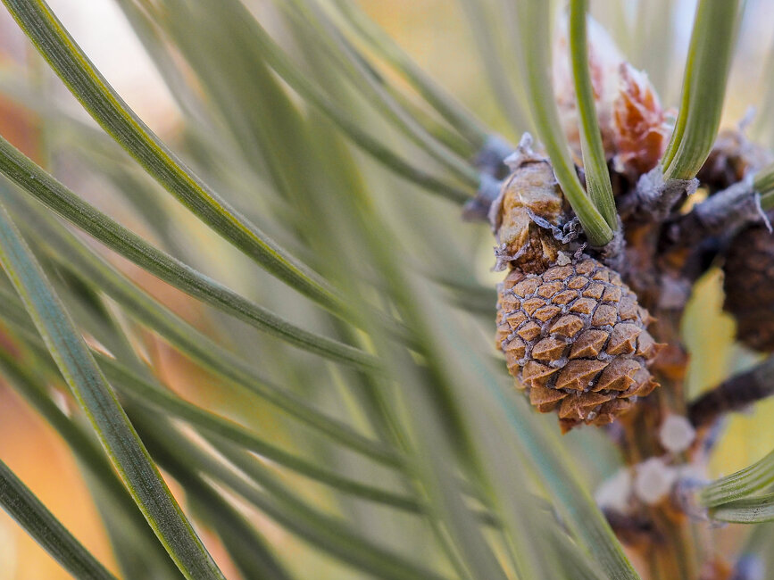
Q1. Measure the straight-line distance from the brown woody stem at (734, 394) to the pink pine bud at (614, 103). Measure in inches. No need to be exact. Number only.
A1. 1

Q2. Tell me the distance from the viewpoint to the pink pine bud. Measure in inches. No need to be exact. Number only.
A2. 3

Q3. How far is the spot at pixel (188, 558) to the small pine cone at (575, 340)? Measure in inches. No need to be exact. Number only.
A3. 1

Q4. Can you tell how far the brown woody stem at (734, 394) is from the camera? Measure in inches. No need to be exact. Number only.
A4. 3

